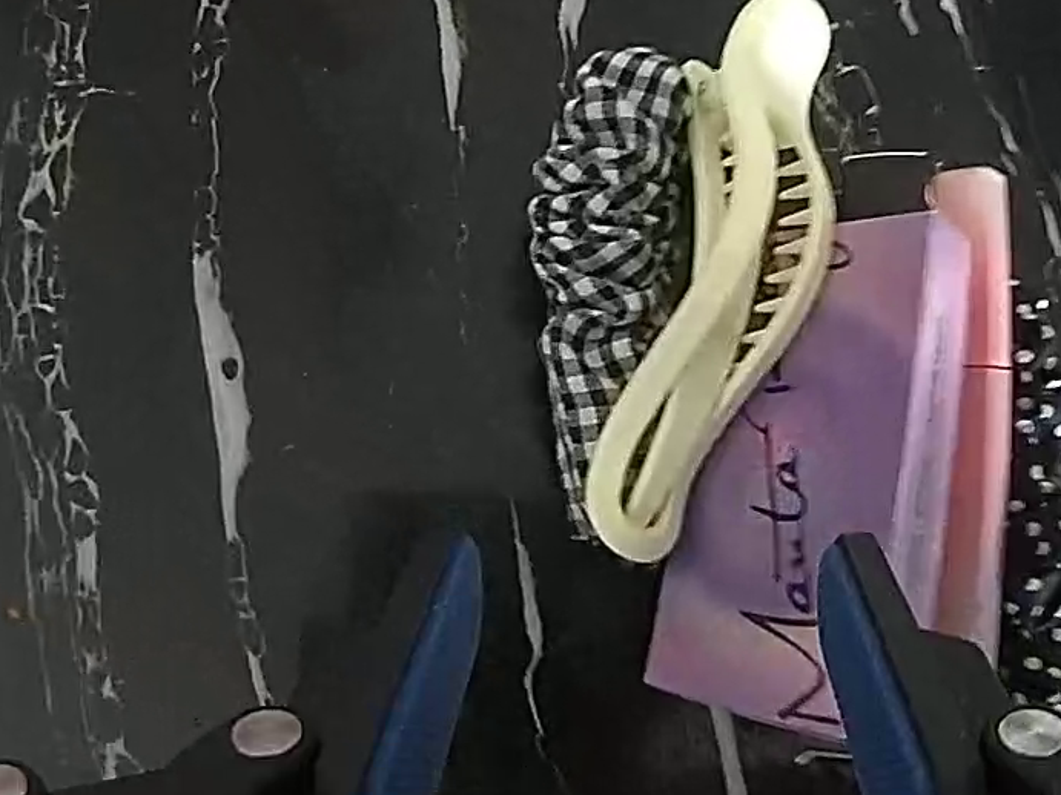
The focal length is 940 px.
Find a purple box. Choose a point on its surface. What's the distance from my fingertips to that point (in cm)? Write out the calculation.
Where the fingertips would meet: pixel (637, 553), depth ~ 13.1 cm
Purple box: pixel (843, 444), depth ~ 15.3 cm
Forward = object depth - fingertip depth = 15.3 - 13.1 = 2.2 cm
Right of the fingertips ~ 3.4 cm
Down from the fingertips ~ -1.2 cm
Distance = sqrt(forward**2 + right**2 + down**2) = sqrt(2.2**2 + 3.4**2 + (-1.2)**2) = 4.2 cm
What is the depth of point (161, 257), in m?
0.178
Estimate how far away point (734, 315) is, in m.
0.163
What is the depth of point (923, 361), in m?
0.149
